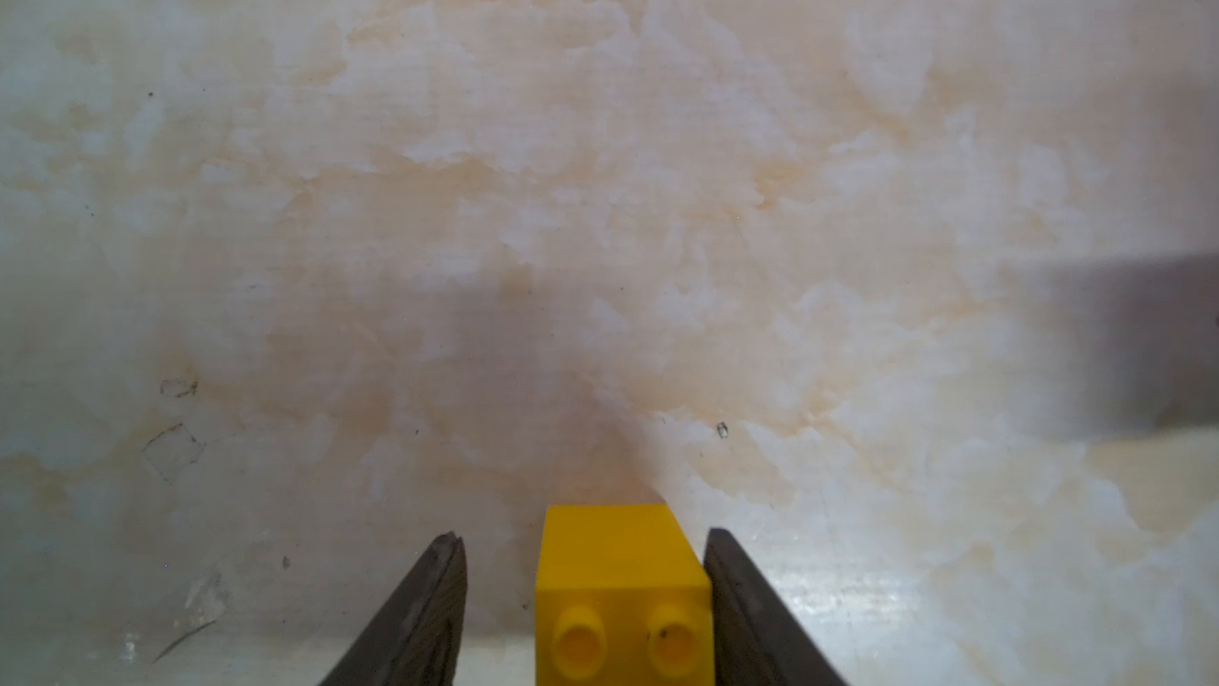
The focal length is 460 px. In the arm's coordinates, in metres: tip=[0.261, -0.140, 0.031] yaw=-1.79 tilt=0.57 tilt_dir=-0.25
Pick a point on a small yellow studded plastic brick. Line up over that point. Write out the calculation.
Small yellow studded plastic brick: at (622, 570)
Where the gripper would land: (576, 561)
Error right in the picture: about 0.007 m
Error up in the picture: about 0.005 m
Picture right, in the arm's axes = (cos(yaw), sin(yaw)) = (cos(-1.79), sin(-1.79)) = (-0.217, -0.976)
Picture up, in the arm's axes = (-sin(yaw), cos(yaw)) = (0.976, -0.217)
Move = error right * picture right + error up * picture up = 0.007 * (-0.217, -0.976) + 0.005 * (0.976, -0.217) = (0.003, -0.008) m
Goal = tip + move = (0.261, -0.140) + (0.003, -0.008) = (0.264, -0.148) m
Length of the move = sqrt(0.003^2 + (-0.008)^2) = 0.009 m
Lined up to begin with (within 0.02 m)? 0.009 < 0.02, so yes
